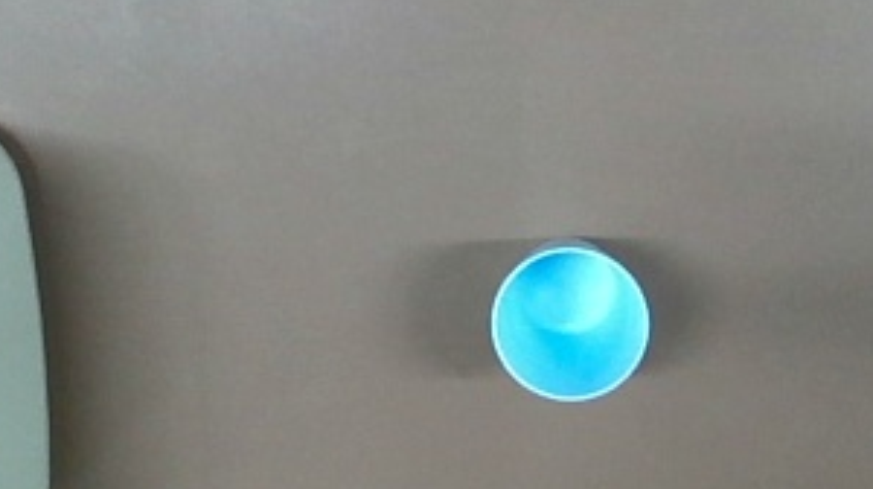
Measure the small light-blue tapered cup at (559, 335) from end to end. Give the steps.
Physical size ≈ 8.1 cm
Endpoints: (516, 379), (625, 270)
Size in pixels = √((625 - 516)² + (379 - 270)²) = 154 px
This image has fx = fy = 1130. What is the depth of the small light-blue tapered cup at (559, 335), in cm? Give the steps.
Distance from the camera = focal length × physical size / size in pixels = 1130 × 8.1 / 154 = 59.4 cm
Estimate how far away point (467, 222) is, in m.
0.633
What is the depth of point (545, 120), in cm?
62.5
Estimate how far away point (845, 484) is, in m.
0.648
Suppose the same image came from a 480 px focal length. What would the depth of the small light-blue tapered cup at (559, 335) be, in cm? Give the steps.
Distance from the camera = focal length × physical size / size in pixels = 480 × 8.1 / 154 = 25.2 cm
